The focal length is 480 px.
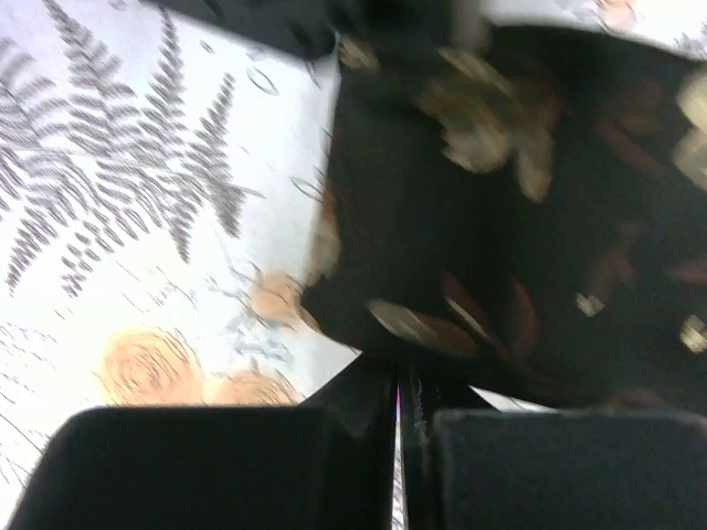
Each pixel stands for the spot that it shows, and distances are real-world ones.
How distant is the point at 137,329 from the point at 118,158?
57mm

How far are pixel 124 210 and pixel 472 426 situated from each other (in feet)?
0.52

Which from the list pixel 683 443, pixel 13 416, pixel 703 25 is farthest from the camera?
pixel 13 416

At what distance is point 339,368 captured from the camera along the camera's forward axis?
15.8 cm

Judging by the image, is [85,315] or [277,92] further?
[85,315]

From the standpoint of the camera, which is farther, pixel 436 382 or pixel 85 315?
pixel 85 315

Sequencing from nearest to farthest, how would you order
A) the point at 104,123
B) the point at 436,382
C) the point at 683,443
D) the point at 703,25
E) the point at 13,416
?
1. the point at 683,443
2. the point at 436,382
3. the point at 703,25
4. the point at 104,123
5. the point at 13,416

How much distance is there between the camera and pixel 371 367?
10.2cm

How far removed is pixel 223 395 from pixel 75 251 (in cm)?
7.0

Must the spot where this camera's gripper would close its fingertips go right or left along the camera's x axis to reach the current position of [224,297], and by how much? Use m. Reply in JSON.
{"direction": "left", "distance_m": 0.057}

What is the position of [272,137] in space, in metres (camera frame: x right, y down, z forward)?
(-0.025, -0.039, 0.152)

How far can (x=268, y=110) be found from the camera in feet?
0.49

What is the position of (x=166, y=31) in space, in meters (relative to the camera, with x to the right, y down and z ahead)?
(-0.057, -0.072, 0.153)

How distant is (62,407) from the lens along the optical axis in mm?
181

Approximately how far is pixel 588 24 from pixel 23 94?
0.18 m

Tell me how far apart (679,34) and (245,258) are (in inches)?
5.69

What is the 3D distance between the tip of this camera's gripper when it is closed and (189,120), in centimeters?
9.3

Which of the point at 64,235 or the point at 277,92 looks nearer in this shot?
the point at 277,92

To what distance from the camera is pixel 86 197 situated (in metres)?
0.17

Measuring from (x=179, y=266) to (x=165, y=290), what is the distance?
0.01 metres

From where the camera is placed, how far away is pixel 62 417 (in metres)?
0.18

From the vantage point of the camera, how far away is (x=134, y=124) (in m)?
0.16

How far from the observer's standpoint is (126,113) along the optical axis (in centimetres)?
16.0

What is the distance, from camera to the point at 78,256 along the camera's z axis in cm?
17.1

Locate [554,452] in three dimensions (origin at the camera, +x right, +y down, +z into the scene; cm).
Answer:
(1.3, 1.3, 3.0)

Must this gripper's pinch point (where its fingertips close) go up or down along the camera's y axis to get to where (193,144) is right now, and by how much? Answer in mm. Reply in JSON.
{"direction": "up", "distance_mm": 58}

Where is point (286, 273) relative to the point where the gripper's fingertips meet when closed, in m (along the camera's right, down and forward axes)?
(-0.036, -0.017, 0.009)
